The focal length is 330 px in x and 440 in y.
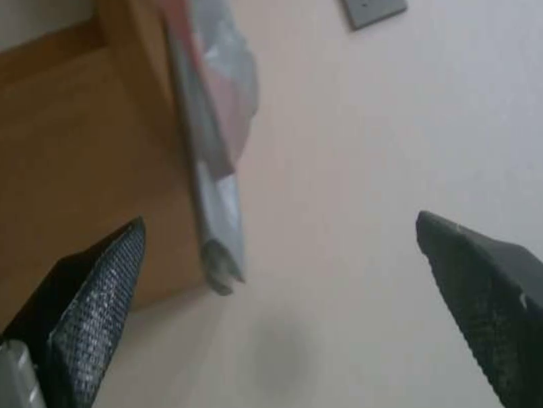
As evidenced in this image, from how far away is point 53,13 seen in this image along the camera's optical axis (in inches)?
4.83

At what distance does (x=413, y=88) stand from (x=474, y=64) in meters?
0.09

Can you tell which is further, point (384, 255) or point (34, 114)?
point (384, 255)

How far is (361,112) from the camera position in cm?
47.8

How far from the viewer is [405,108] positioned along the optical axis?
1.562 feet

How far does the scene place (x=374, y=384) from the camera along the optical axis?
15.46 inches

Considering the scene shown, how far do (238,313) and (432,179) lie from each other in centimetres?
29.0

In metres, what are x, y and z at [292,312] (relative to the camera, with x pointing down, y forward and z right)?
(0.104, 0.415, 0.027)

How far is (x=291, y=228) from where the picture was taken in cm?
44.1

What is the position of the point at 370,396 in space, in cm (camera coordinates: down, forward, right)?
(17.3, 38.9, 11.7)

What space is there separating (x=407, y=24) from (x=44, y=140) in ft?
1.68

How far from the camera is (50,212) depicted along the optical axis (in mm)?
185

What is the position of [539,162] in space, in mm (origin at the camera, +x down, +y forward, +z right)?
(-40, 449, 354)

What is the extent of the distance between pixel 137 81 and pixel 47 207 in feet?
0.31

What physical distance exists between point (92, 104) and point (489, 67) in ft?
1.76

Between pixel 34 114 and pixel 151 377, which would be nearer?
pixel 34 114

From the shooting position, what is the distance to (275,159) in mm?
465

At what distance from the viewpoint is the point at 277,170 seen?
0.46m

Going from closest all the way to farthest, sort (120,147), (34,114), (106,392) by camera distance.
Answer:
1. (34,114)
2. (120,147)
3. (106,392)

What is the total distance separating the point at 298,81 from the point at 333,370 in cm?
30.7

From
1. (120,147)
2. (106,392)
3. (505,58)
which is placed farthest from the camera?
(505,58)

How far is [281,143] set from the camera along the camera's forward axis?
0.47 meters

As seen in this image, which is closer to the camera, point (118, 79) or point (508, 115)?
point (118, 79)
